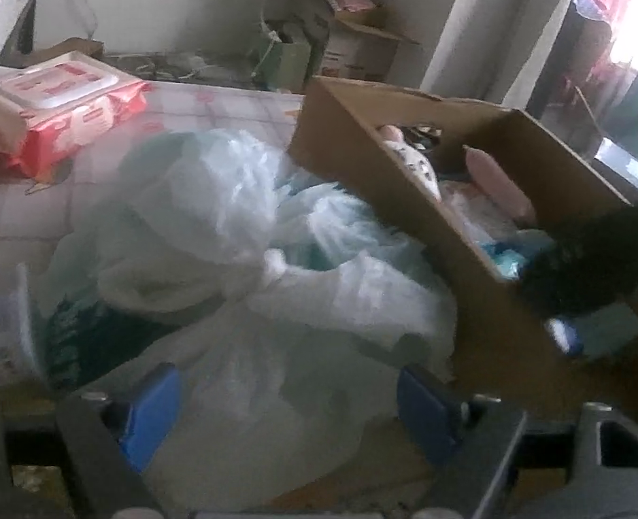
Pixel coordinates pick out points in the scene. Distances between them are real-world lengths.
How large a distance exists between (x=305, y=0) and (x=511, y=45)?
2.561 ft

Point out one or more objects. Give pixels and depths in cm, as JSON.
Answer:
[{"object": "red wipes pack", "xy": [60, 110], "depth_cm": 38.7}, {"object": "crumpled pale plastic bag", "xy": [243, 238], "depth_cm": 25.1}]

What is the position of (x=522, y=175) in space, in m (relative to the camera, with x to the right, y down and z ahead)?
(0.238, -0.097, 0.555)

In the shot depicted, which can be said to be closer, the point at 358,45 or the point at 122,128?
the point at 122,128

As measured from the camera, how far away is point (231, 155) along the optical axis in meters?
0.28

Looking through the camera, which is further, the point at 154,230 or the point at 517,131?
the point at 517,131

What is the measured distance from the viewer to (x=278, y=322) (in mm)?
242

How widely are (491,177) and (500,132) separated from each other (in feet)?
0.30

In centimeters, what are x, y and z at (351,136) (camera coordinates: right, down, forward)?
(2.5, -9.1, 37.1)

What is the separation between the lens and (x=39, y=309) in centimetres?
28.6

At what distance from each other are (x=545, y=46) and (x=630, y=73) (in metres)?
1.06

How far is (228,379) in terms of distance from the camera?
224 mm

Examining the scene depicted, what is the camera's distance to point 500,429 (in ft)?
0.29

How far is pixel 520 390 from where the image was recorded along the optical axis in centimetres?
25.0

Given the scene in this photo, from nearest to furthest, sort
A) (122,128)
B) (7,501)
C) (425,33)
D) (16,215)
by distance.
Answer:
(7,501), (16,215), (122,128), (425,33)

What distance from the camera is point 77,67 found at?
17.97 inches

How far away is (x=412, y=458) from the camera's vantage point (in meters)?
0.30

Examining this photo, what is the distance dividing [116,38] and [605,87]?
243.8 centimetres
